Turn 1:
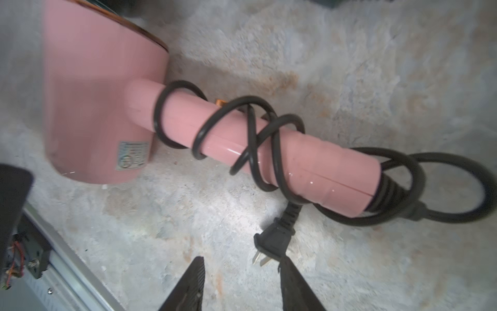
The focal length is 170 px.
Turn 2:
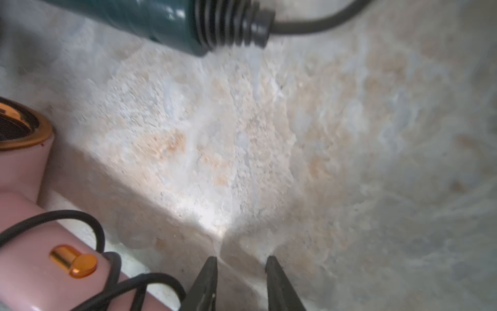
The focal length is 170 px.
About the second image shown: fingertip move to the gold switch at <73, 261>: Left: 88 millimetres; up: 6 millimetres; back: 3 millimetres
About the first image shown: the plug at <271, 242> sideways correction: Right: 22 millimetres
